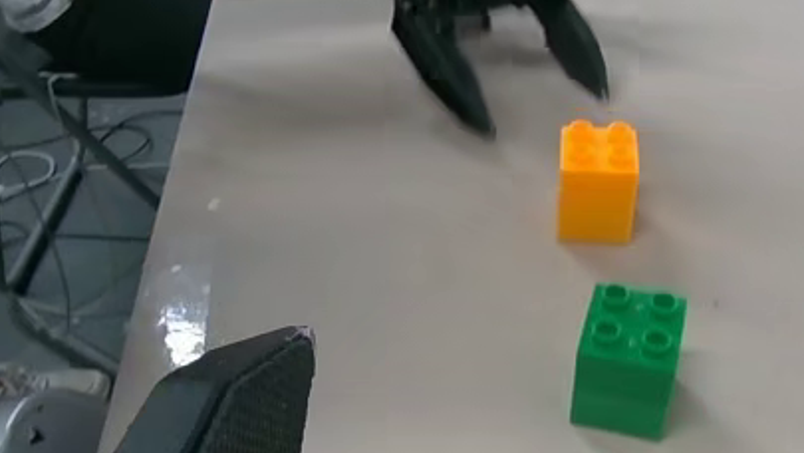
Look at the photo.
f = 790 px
If the robot picked up the studded green cube at column 634, row 330 and carried it over to the small studded yellow-orange plastic cube at column 598, row 151, would it move up or down in the image?
up
Would the small studded yellow-orange plastic cube at column 598, row 151 be narrow enough for fingers opened to 1.2 cm? Reply YES or NO.
NO
Is the studded green cube at column 634, row 330 skinnier than 1.7 cm? Reply YES or NO.
NO
Would the small studded yellow-orange plastic cube at column 598, row 151 need to be nudged right or left to be horizontally centred in the image?
left
Should the studded green cube at column 634, row 330 be moved right or left so that it lands in the horizontal middle of the photo?
left
